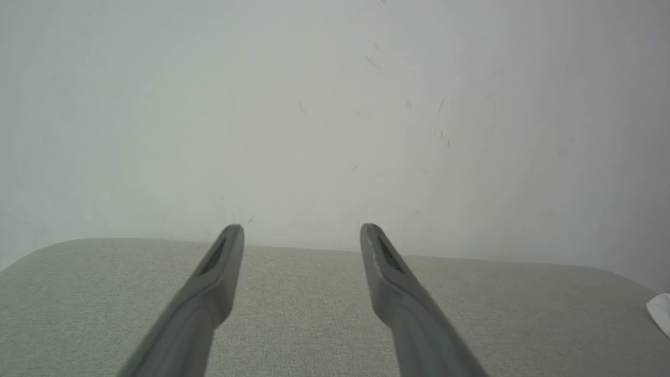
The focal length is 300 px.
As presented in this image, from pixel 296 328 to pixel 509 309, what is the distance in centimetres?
27.4

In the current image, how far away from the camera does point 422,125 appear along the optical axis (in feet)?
1.928

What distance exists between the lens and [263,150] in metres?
0.566

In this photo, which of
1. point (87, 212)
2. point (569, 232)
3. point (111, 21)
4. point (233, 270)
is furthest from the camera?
point (569, 232)

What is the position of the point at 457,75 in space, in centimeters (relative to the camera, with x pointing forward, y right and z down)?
(56.3, 22.6, -20.9)

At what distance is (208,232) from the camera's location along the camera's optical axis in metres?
0.610

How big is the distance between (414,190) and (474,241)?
20.2 cm

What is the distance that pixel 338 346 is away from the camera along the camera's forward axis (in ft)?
0.948

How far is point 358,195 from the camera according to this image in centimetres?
62.4

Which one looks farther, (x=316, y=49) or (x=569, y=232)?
(x=569, y=232)

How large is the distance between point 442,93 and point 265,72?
329mm

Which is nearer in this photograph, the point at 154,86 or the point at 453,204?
the point at 154,86

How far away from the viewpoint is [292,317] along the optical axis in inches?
12.60

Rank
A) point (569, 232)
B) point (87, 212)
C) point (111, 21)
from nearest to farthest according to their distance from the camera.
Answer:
point (111, 21), point (87, 212), point (569, 232)

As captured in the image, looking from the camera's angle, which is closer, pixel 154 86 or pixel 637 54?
pixel 154 86

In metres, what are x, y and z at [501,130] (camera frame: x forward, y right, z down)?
(0.611, 0.329, -0.115)

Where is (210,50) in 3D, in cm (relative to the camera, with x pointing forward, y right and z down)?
(49.5, -21.3, -23.6)

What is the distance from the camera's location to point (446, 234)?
682 millimetres

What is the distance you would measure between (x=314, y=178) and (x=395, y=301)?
1.732 feet

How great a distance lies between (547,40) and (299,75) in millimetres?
461

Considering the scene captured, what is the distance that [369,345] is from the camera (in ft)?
0.973

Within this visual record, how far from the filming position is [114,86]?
491mm

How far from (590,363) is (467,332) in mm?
127
